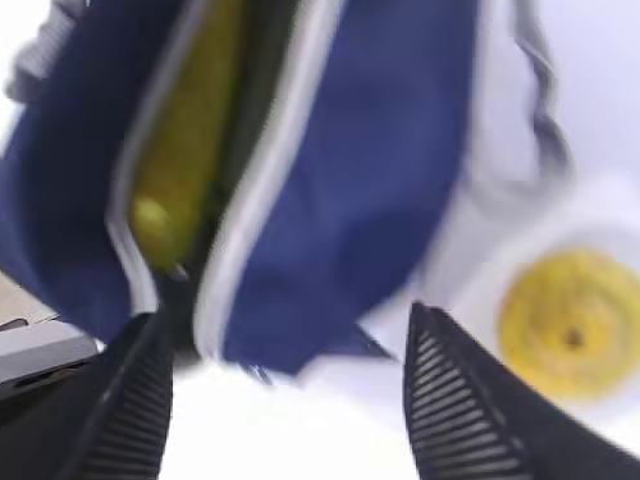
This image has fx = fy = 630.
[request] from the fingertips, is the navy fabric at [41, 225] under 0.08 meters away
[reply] No.
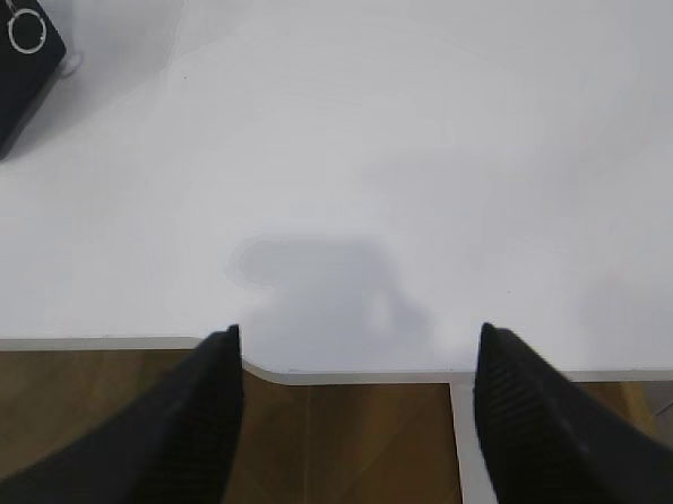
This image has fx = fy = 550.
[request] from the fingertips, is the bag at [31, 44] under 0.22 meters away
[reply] No.
